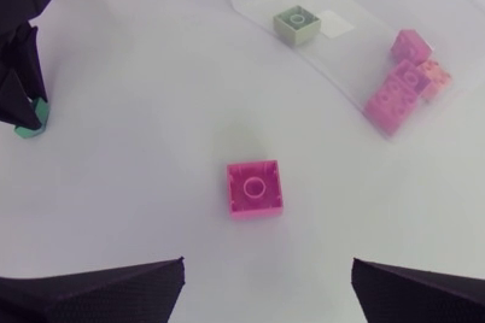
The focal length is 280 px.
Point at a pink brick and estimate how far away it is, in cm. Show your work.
Position in the image: (251, 177)
Edges: (228, 192), (279, 187)
Apparent span = √((279 − 228)² + (192 − 187)²) = 51 px
Physical span ≈ 3.3 cm
Depth = focal length × physical span / apparent span = 280 × 3.3 / 51 = 18.1 cm
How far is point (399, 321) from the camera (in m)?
0.069
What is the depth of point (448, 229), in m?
0.184
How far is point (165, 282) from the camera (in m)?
0.087
